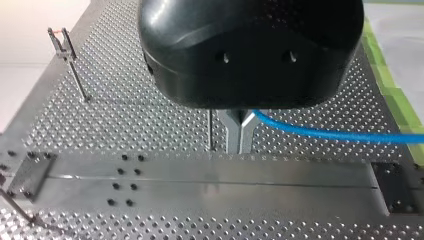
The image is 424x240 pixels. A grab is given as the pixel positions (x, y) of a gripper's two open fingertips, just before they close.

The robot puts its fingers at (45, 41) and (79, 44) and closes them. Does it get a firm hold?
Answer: Yes

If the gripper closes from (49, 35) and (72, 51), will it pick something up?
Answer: Yes

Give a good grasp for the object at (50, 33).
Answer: [[44, 45], [79, 42]]

